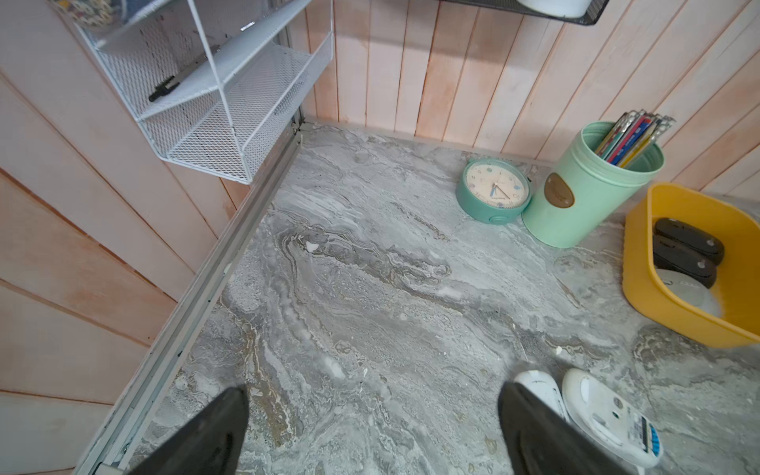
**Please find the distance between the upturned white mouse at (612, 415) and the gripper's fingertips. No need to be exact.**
Approx. 36 cm.

